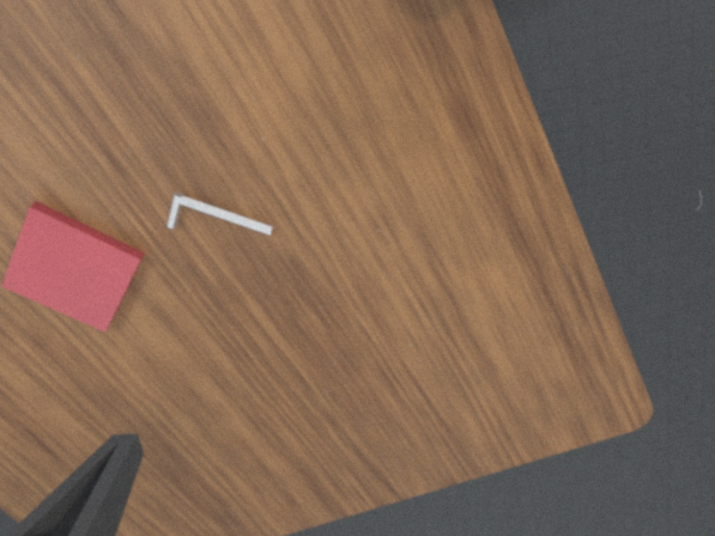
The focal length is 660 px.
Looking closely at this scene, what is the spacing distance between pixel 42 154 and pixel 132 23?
0.081 meters

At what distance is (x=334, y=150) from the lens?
0.992 ft

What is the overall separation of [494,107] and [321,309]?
0.139m

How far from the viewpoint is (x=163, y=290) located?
0.354 meters

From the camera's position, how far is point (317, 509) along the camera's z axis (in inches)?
17.56

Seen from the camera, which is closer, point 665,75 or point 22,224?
point 665,75

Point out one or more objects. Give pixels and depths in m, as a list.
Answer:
- hex key [212,211]: 0.321 m
- tile [71,267]: 0.343 m

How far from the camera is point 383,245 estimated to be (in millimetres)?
328

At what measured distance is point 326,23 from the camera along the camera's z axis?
0.272 meters

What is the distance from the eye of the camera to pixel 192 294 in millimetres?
355

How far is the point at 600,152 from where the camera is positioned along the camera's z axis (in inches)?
11.52

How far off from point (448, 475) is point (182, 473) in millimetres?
171

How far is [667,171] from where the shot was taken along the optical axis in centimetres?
29.5

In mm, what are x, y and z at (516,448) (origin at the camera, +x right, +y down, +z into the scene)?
(98, 111, 401)

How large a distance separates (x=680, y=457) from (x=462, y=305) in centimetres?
18.1

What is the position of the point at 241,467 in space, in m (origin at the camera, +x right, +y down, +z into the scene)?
(-0.074, 0.127, 0.428)
